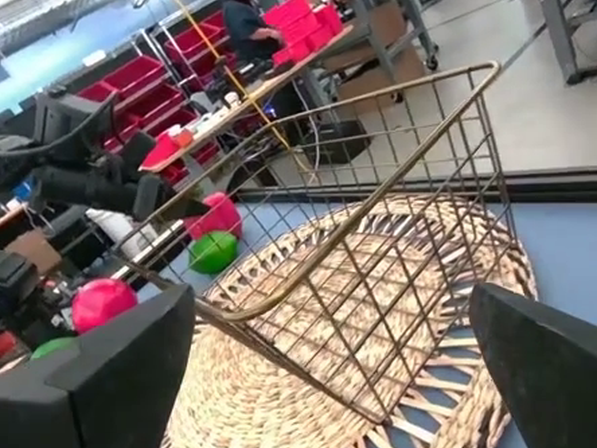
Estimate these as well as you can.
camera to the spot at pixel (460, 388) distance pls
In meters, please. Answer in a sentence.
The distance from the camera to the spot at pixel (460, 388) is 0.238 meters.
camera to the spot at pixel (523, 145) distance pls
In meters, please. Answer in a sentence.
The distance from the camera to the spot at pixel (523, 145) is 2.050 meters.
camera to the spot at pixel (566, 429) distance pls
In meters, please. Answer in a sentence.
The distance from the camera to the spot at pixel (566, 429) is 0.075 meters.
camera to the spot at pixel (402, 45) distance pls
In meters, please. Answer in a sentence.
The distance from the camera to the spot at pixel (402, 45) is 3.485 meters.
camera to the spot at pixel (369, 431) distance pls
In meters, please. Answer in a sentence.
The distance from the camera to the spot at pixel (369, 431) is 0.248 meters.
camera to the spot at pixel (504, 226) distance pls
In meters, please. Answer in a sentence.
The distance from the camera to the spot at pixel (504, 226) is 0.330 meters.
